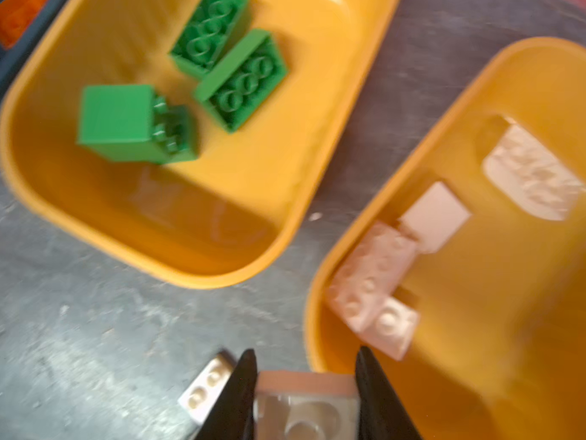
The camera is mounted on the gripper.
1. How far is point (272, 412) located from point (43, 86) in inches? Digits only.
7.5
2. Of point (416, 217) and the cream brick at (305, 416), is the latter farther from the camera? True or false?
false
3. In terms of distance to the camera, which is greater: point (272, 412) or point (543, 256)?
point (543, 256)
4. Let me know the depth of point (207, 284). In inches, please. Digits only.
5.6
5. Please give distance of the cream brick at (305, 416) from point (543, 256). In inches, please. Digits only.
9.2
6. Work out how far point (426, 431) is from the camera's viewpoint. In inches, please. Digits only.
7.6
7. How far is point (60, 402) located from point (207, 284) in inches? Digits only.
5.7
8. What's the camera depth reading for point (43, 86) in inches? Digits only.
6.1
